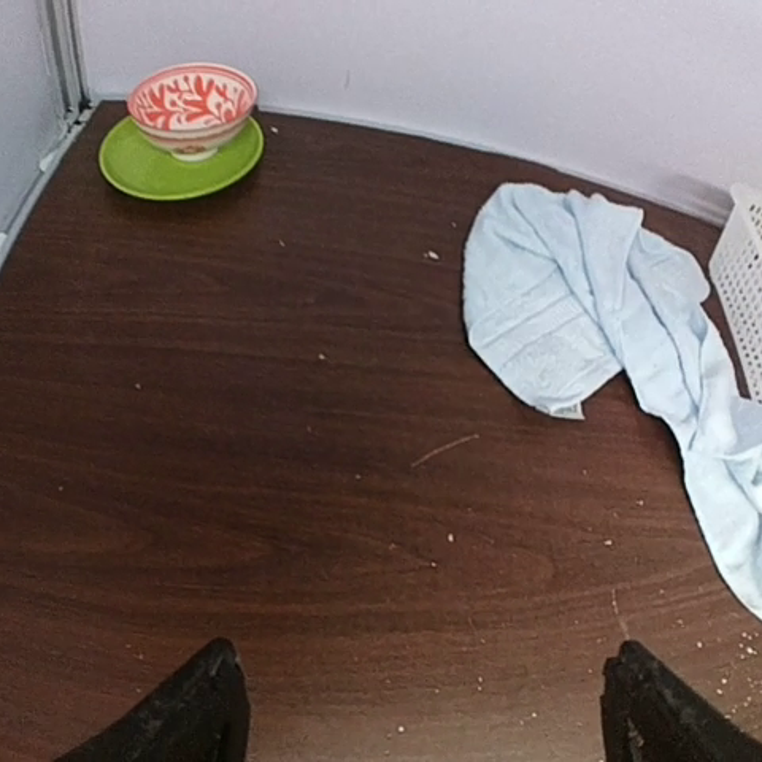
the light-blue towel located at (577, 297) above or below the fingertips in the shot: above
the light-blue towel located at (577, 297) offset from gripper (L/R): right by 13.5 centimetres
